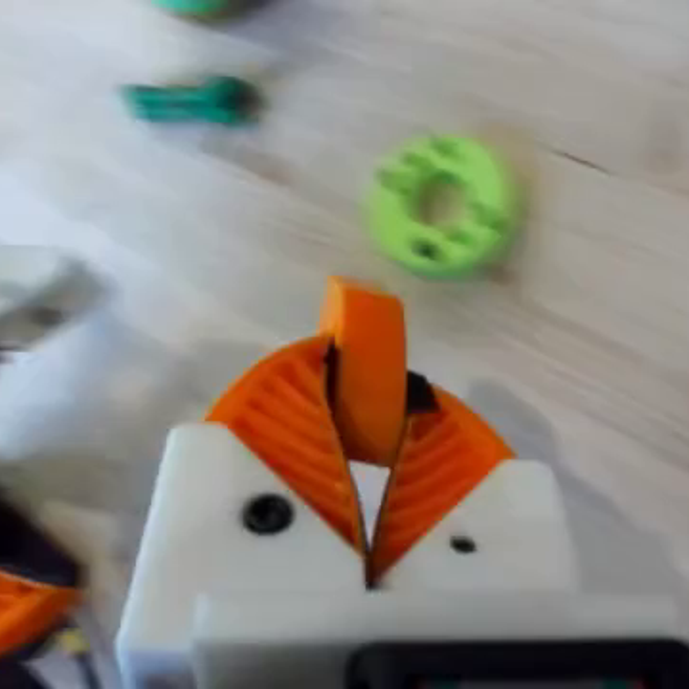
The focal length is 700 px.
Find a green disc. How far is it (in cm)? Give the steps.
Location: (441, 247)
Edge pixels: (368, 206), (517, 206)
Apparent size = 517 − 368 = 149 px
Physical size ≈ 9.0 cm
Distance from the camera = focal length × physical size ÷ apparent size = 700 × 9.0 ÷ 149 = 42.3 cm
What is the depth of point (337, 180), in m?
0.467
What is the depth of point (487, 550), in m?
0.139
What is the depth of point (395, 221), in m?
0.424
